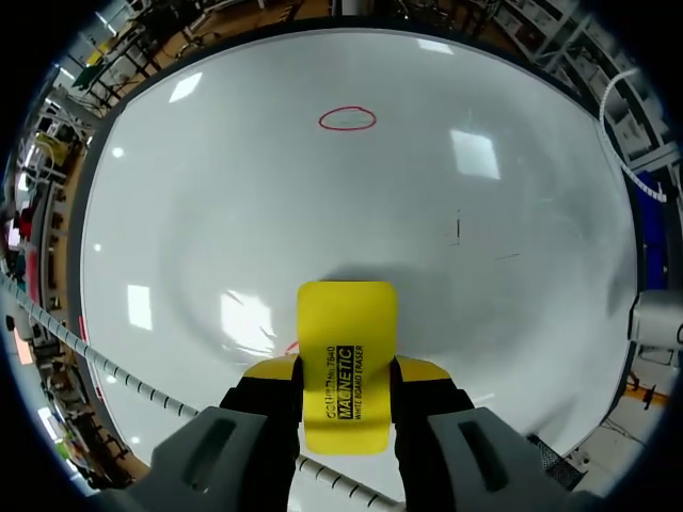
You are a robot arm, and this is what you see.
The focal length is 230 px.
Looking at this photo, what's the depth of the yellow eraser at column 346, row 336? Approx. 9.5 centimetres
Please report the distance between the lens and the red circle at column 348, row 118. Approx. 14.0 centimetres
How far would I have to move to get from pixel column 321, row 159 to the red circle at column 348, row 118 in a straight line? Approx. 4.0 centimetres
